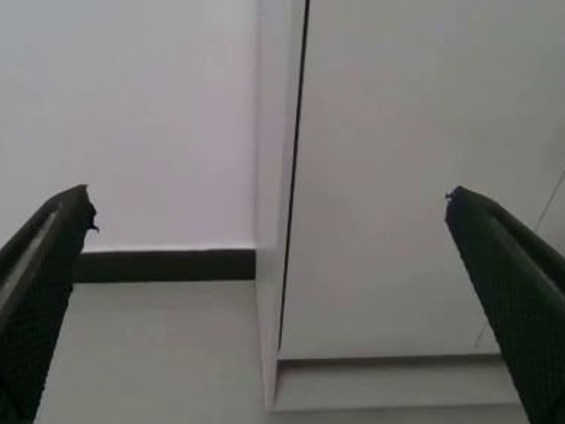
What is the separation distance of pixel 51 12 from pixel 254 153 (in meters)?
0.294

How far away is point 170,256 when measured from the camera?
710mm

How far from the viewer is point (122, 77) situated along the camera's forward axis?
0.557 meters

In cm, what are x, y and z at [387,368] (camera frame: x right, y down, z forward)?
(13.8, 20.9, 64.9)

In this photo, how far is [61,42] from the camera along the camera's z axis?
525mm

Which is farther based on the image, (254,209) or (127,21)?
(254,209)

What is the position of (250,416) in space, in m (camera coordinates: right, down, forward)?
(-0.042, 0.261, 0.600)

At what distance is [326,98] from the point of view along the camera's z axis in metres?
0.341

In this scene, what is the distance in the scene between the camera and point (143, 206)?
665 millimetres

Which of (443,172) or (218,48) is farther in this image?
(218,48)

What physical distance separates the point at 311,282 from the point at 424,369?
294 mm

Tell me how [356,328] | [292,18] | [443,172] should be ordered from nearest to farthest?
1. [292,18]
2. [443,172]
3. [356,328]

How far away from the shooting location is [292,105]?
336mm

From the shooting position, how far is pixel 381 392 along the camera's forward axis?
631 millimetres

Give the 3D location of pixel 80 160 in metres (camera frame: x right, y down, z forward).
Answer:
(-0.271, -0.069, 0.611)

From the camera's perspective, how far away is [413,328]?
1.717ft

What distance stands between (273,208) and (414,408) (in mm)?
382

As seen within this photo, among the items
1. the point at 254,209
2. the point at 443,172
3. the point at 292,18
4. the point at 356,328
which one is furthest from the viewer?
the point at 254,209

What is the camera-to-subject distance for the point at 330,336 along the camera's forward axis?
0.512 metres

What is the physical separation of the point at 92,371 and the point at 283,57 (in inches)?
19.96

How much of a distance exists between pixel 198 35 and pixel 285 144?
0.261 m

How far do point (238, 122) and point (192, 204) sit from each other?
141 millimetres

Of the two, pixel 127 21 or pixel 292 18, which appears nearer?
pixel 292 18
